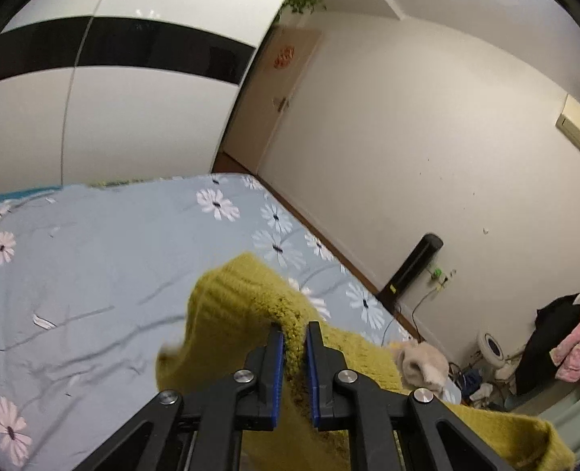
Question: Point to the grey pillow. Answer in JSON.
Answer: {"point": null}

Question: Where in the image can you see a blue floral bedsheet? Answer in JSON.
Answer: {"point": [97, 268]}

